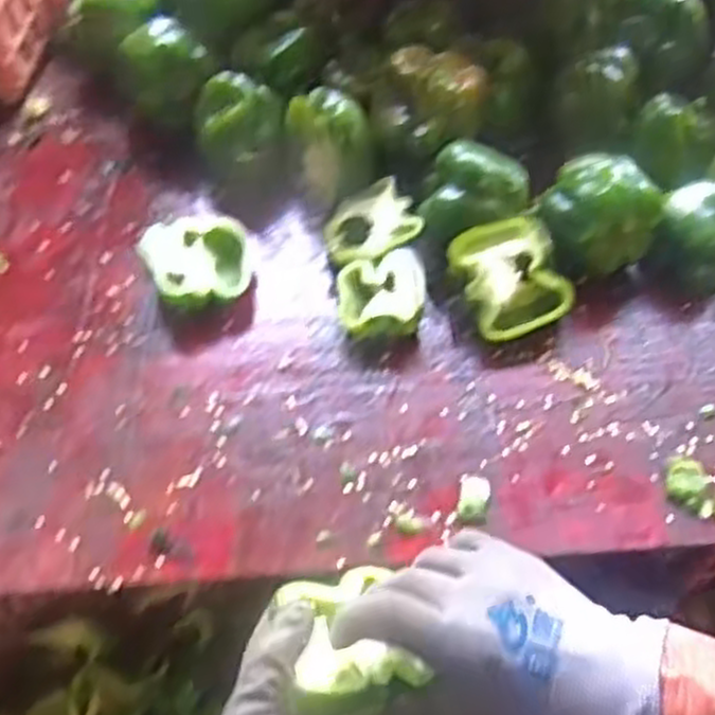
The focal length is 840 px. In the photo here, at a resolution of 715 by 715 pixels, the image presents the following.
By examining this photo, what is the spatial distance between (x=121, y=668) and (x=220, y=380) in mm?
256

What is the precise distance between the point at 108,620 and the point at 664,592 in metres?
0.554

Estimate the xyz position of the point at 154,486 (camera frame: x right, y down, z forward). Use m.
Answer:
(-0.139, 0.090, 0.593)

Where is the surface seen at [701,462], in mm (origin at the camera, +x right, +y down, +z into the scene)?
(254, 78, 598)

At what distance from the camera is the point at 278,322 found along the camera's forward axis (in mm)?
695

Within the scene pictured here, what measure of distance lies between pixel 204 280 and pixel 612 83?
0.411 metres

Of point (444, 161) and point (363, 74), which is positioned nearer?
point (444, 161)

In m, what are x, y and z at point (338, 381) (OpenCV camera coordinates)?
(-0.014, 0.020, 0.657)

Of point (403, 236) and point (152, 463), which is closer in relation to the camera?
point (152, 463)

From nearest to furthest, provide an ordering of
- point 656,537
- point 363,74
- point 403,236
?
1. point 656,537
2. point 403,236
3. point 363,74

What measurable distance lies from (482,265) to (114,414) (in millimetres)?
303

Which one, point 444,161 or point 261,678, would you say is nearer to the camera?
point 261,678

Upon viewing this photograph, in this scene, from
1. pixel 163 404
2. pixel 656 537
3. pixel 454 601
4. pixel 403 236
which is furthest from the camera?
pixel 403 236

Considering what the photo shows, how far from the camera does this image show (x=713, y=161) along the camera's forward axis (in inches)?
30.22

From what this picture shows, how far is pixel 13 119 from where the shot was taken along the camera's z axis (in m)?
0.870

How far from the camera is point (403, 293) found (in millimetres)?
677

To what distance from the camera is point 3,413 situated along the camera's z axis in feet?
2.099

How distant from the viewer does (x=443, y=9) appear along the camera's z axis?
2.696ft

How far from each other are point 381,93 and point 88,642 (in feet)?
1.765

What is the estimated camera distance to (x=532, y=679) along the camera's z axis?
13.44 inches

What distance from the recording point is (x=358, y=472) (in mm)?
603

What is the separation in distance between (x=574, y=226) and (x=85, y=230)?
42.4cm

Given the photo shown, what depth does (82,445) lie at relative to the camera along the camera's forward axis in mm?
620
